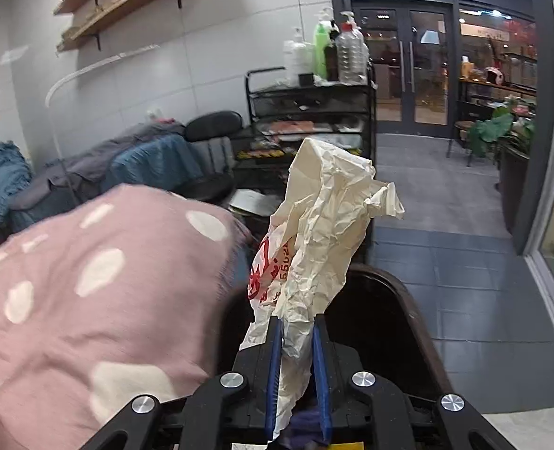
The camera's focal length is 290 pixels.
the dark trash bin at (390, 321) depth = 295 mm
pixel (340, 116) compared to pixel (450, 308), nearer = Pixel (340, 116)
excess range of pixel (508, 369) relative to pixel (136, 272) = 393 mm
estimated depth of pixel (478, 45) = 2715 mm
direct distance the dark trash bin at (390, 321)–pixel (340, 116) = 594 mm
